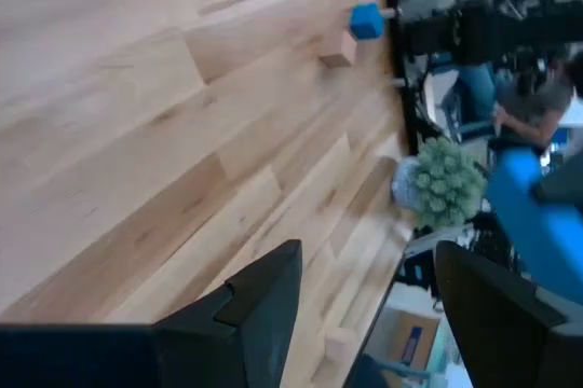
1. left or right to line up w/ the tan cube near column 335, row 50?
Left.
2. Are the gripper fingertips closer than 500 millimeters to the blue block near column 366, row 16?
Yep.
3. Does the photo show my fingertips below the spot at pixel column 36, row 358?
Nope.
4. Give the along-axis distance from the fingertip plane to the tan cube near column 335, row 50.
Around 12.1 inches forward.
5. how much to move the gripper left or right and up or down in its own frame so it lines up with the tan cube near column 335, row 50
Move 0.8 inches left and 3.0 inches up.
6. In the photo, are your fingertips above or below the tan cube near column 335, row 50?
The fingertips appear below the tan cube near column 335, row 50 in the photo.
